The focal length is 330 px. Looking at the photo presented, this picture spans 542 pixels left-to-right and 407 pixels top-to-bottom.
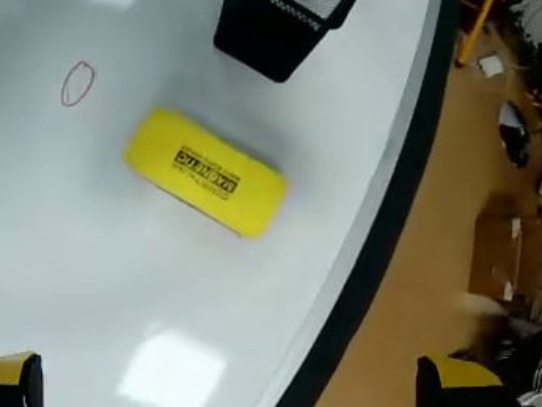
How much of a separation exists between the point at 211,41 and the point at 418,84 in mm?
214

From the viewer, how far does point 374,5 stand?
1.011 ft

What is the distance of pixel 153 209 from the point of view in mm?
233

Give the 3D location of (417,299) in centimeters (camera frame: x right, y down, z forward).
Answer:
(60.7, 38.0, 122.7)

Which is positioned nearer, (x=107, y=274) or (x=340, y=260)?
(x=107, y=274)

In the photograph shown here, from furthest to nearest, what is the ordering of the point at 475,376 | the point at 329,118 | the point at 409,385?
the point at 409,385, the point at 329,118, the point at 475,376

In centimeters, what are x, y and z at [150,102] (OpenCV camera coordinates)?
(-9.2, -7.9, 23.7)

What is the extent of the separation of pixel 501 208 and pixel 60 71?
1845mm

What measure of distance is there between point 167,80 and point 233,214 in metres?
0.121

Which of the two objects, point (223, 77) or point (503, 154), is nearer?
point (223, 77)

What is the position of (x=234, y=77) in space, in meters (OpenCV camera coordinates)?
(-0.028, -0.103, 0.257)

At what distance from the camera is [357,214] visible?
0.910ft

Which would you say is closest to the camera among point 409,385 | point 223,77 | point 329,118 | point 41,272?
point 41,272

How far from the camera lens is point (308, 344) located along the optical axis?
0.845 feet

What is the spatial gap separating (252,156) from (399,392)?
137.8cm

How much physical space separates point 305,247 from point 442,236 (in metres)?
1.250

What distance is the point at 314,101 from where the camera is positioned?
0.275 metres

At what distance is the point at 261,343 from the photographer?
24.7 cm

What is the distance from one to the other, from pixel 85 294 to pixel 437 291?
4.554 feet

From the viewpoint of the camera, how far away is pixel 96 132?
224 mm

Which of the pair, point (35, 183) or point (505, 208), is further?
point (505, 208)

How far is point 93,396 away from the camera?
207 millimetres

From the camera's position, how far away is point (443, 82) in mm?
329
